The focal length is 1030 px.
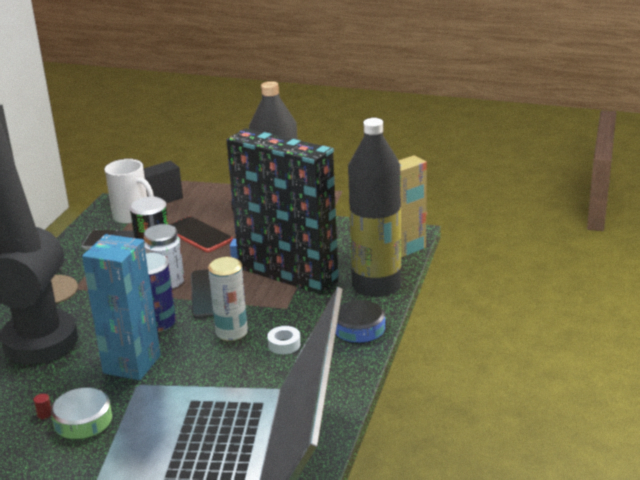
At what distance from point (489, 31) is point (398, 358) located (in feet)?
6.198

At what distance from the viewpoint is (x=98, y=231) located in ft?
6.686

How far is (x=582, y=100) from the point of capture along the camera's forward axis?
4.142 metres

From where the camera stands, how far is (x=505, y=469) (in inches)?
91.64

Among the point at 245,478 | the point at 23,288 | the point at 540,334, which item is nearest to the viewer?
the point at 245,478

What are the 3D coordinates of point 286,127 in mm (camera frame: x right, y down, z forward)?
(-61, -204, 1864)

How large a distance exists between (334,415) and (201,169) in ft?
7.831

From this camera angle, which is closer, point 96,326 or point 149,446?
point 149,446

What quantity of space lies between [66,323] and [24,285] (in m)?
0.131

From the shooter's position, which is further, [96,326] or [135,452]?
[96,326]

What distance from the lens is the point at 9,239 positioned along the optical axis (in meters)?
1.580

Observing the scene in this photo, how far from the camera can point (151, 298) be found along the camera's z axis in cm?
161.5

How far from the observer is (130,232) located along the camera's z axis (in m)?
2.028

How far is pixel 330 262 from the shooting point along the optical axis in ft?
5.931

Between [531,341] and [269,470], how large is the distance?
1.552 metres

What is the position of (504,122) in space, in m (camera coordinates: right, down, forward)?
(0.728, -0.464, 4.063)

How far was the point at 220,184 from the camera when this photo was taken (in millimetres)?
2219
